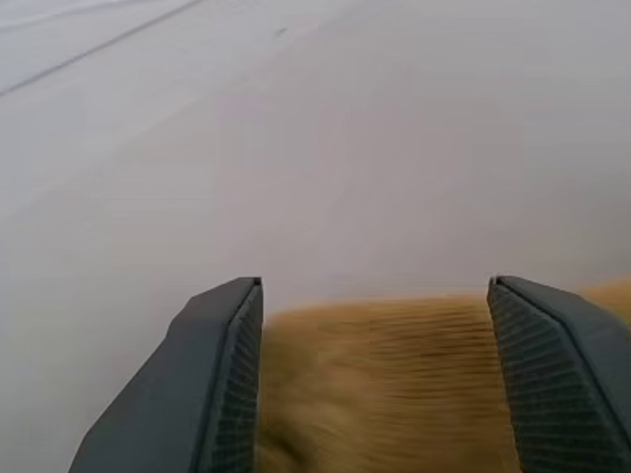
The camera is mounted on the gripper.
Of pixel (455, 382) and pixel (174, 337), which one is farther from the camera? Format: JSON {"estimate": "pixel (455, 382)"}
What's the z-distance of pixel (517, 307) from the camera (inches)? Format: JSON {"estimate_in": 3.5}
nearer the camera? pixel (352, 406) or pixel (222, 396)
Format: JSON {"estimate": "pixel (222, 396)"}
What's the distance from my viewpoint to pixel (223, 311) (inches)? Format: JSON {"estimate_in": 3.3}
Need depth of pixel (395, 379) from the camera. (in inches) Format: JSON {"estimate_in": 4.0}
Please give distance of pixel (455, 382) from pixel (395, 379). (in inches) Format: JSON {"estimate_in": 0.4}
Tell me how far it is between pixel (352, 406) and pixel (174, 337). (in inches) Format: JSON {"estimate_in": 1.3}
